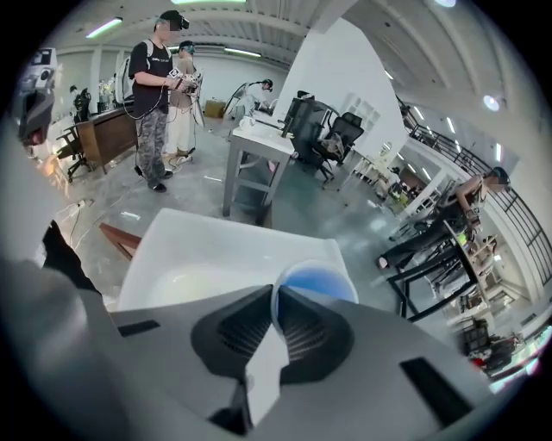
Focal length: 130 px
From the camera, how far is the blue cup near (315, 282) in inches?
4.7 inches
Guess how far the white sink near (186, 251) is from the lens. Use inches.
7.5 inches
For this image, is pixel (182, 220) less than 5.5 inches away from the camera?
no
Taking pixel (279, 242) as the closer one, how much farther is pixel (360, 192) in inches?
86.4 inches
What distance separates the white sink near (186, 251) from the blue cup near (315, 282) in inches?
8.0 inches
If I'm looking through this camera, how far away is pixel (312, 125) in inches?
71.6 inches
Taking depth into account, what's the distance between pixel (305, 196) and pixel (360, 192) in inches?
70.6 inches
Estimate the distance between the camera and pixel (305, 196). Use inches.
56.7 inches
